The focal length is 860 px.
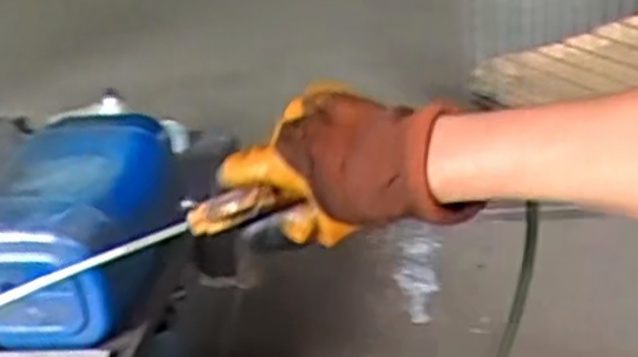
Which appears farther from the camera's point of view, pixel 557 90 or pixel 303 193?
pixel 557 90

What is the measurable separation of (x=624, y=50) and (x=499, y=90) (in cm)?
47.1

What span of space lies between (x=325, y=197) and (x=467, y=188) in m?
0.08

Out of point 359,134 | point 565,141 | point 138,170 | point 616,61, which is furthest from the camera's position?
point 616,61

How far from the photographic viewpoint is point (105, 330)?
1.35 meters

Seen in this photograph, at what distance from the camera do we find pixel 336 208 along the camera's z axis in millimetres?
501

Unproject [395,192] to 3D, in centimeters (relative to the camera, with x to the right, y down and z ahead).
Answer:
(4.3, 0.8, 48.0)

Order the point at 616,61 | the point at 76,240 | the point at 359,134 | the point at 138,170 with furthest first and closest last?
the point at 616,61 → the point at 138,170 → the point at 76,240 → the point at 359,134

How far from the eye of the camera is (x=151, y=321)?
1797mm

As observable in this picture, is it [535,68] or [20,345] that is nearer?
[20,345]

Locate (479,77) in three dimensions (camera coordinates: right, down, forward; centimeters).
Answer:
(51.7, -32.4, 278.1)

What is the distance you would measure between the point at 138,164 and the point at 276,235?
1.05 m

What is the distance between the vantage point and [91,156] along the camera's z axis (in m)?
1.51

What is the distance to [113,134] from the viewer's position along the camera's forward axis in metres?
1.57

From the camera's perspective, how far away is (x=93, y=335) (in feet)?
4.47

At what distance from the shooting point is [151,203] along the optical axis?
1.52 meters

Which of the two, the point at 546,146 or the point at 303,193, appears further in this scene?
the point at 303,193

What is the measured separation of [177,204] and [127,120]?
0.19m

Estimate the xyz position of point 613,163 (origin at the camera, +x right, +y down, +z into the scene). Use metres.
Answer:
(0.141, -0.007, 0.414)

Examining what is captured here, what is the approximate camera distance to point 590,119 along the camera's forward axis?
0.44 m

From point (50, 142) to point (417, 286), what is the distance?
1.02m

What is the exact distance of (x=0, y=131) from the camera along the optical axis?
1895 millimetres

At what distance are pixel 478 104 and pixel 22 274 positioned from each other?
193.2 cm
